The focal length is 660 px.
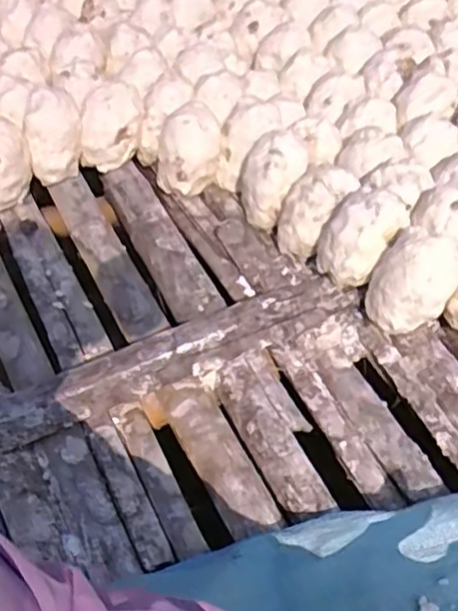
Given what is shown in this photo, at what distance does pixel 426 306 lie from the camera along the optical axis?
2.418 ft

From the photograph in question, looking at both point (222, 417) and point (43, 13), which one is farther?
point (43, 13)

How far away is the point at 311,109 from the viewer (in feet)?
3.233

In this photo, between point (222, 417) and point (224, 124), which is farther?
point (224, 124)

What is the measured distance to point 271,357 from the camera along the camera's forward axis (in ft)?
2.437

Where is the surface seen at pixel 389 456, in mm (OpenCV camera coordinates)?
(157, 153, 667)

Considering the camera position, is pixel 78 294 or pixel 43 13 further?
pixel 43 13

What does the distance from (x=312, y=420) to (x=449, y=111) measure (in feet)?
1.575

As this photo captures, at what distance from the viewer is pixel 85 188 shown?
0.918m

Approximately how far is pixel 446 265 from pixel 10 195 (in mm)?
530

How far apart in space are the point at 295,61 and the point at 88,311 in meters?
0.514

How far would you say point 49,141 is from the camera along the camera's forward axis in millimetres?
885

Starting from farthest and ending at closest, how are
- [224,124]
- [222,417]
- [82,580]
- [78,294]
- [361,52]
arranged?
[361,52] > [224,124] > [78,294] > [222,417] > [82,580]

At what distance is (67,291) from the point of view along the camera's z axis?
790mm

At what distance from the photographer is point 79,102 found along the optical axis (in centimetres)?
91.4

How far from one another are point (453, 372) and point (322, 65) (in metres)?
0.517

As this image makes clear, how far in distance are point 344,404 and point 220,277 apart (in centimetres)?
23.8

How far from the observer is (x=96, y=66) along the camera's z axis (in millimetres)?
970

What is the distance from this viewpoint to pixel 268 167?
33.47 inches

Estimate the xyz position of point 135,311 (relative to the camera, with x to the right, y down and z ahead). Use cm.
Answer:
(-11.1, 1.1, 77.1)

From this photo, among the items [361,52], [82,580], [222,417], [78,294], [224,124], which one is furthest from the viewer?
[361,52]

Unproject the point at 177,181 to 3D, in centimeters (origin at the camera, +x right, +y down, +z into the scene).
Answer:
(-7.3, -15.4, 90.8)

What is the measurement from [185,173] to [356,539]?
0.521m
